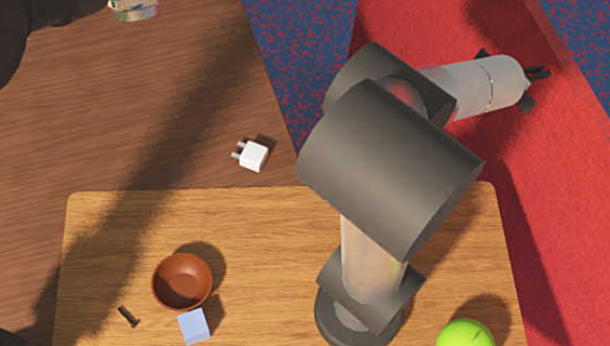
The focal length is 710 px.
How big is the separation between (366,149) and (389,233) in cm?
6.0

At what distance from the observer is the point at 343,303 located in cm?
87.9

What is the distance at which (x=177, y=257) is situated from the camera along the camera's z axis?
1.017 meters

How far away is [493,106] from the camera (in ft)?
2.699

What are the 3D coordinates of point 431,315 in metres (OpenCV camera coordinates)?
(0.182, 0.204, 1.026)

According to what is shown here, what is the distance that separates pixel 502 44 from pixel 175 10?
22.36 inches

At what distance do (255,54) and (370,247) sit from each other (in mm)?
691

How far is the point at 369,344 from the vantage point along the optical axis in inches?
38.00

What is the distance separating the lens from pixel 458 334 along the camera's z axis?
94.5 centimetres

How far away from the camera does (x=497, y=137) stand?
4.044 ft

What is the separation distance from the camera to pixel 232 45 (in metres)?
1.233

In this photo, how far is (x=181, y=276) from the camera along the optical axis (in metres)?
1.025

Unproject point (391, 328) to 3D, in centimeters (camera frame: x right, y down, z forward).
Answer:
(11.8, 21.2, 97.8)
